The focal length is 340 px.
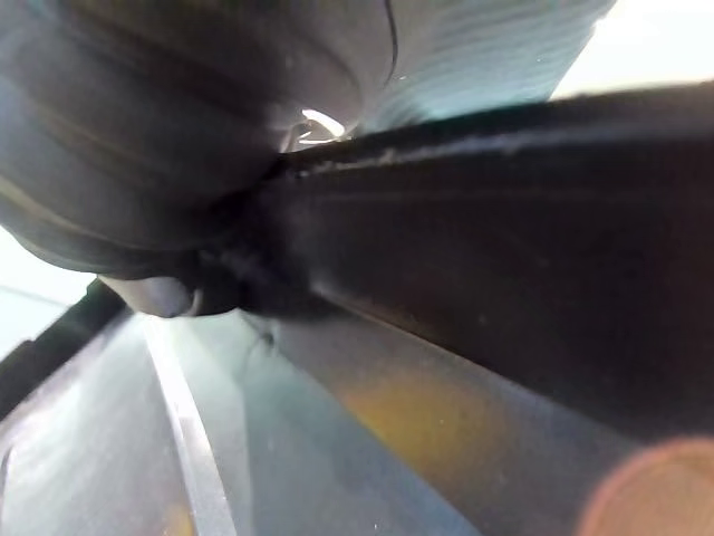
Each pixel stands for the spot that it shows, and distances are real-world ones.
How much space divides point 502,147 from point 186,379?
0.097 metres

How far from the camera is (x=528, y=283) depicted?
0.132ft

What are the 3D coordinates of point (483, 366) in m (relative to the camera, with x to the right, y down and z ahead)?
(0.019, 0.012, 0.047)

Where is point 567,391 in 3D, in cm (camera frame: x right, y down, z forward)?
(2.8, 1.4, 4.2)

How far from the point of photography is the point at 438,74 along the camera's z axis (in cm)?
6.4

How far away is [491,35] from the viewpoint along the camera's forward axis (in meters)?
0.060

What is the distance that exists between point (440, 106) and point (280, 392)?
2.87 inches

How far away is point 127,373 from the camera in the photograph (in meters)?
0.129

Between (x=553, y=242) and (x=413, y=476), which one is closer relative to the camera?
(x=553, y=242)

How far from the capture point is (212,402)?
0.087 m

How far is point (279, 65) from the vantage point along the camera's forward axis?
4.1 centimetres

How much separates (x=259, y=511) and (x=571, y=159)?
7.7 cm

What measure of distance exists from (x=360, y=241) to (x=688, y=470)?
0.048 meters

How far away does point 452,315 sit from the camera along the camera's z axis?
0.154ft

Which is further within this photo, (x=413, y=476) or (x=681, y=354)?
(x=413, y=476)

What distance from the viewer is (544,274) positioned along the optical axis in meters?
0.039

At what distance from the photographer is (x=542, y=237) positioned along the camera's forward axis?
3.8 cm

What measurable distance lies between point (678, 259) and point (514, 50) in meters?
0.055

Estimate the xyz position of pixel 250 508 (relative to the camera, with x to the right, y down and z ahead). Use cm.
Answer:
(-1.9, 4.5, 6.7)
